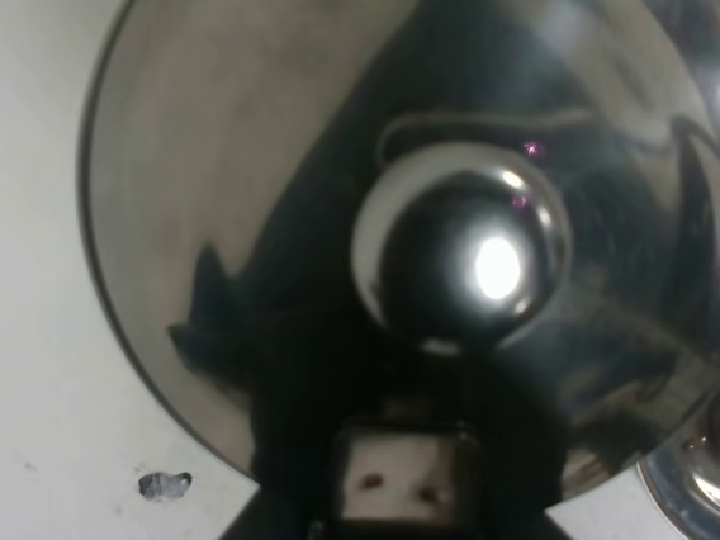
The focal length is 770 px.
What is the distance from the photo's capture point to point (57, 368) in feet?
0.929

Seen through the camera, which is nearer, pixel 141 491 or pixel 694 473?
pixel 694 473

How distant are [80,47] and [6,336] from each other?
0.354 feet

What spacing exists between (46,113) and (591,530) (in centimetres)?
23.2

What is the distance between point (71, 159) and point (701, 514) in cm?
23.7

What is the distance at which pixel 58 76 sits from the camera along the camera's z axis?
270 millimetres

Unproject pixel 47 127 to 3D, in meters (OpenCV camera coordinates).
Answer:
(-0.110, -0.050, 0.273)

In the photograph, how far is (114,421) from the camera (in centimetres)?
28.1

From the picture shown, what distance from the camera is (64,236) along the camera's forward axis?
276mm

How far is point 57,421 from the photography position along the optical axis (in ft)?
0.938

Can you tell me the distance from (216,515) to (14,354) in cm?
9.5

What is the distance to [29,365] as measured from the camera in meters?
0.285

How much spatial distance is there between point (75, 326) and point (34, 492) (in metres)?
0.066

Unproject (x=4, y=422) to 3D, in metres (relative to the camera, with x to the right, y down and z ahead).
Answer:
(-0.132, 0.057, 0.290)

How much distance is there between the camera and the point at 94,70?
0.262 meters

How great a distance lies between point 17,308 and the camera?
0.930 feet

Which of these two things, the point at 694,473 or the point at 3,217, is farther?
the point at 3,217

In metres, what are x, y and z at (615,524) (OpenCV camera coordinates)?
(0.082, 0.082, 0.251)

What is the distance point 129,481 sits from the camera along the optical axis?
0.283m
